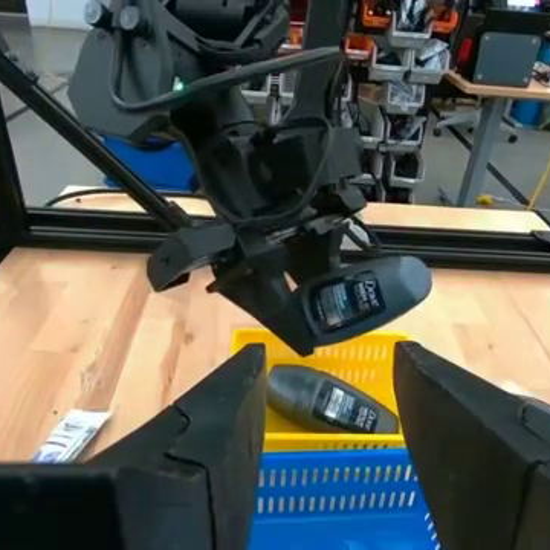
(1) How far apart sideways are the gripper tips and the navy bottle located at (x=353, y=298), and in what direction?
Solution: From here, 3.3 cm to the right.
(2) Estimate the camera's range to the navy bottle located at (x=353, y=298).
Solution: Estimated at 29.5 cm.
